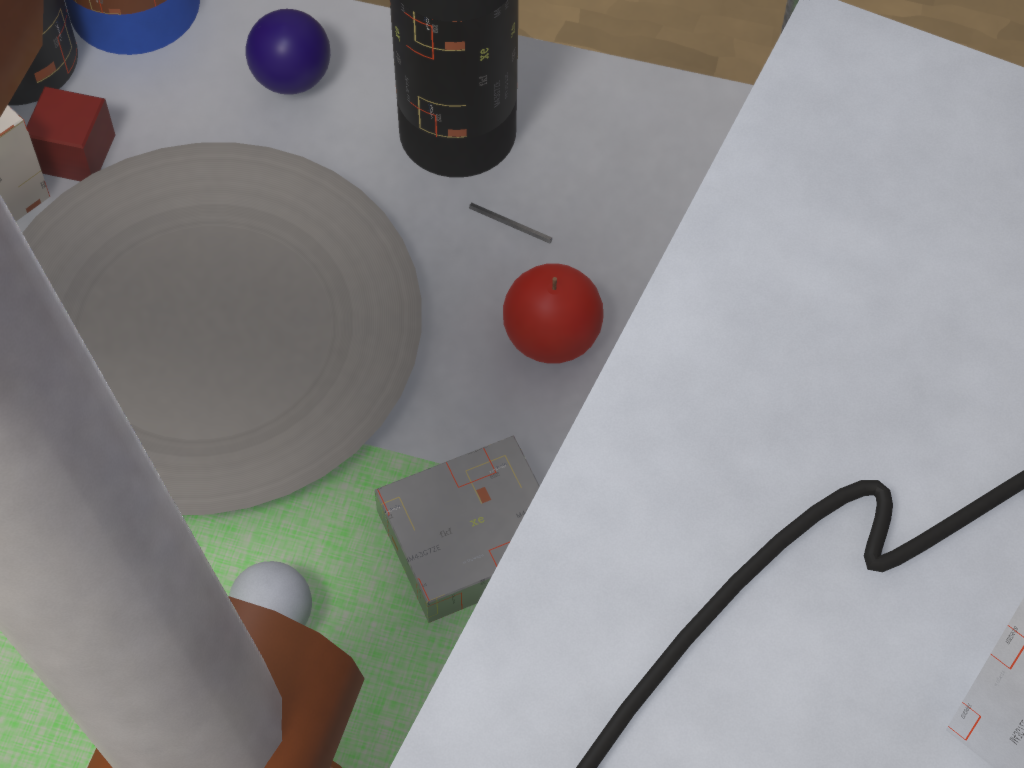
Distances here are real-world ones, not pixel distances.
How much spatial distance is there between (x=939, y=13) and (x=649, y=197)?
1.12 m

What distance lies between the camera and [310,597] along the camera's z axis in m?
1.05

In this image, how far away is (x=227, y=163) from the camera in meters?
1.21

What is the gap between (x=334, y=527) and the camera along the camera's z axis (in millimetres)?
1103

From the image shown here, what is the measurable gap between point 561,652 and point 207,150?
59.4 cm

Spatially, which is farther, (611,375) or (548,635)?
(611,375)

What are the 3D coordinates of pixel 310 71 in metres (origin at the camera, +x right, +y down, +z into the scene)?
(-0.128, -0.199, 1.227)

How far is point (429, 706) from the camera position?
0.71m

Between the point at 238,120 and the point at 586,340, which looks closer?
the point at 586,340

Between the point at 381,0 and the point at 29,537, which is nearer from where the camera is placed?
the point at 29,537

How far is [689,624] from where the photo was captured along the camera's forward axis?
0.72 m

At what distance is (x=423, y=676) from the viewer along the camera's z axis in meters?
1.06

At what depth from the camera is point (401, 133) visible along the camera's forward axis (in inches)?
48.36

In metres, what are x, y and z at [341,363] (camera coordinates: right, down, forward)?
(-0.102, -0.012, 1.149)

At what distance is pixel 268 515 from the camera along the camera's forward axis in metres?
1.11

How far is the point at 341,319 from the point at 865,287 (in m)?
0.44

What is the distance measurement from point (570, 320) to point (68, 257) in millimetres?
315
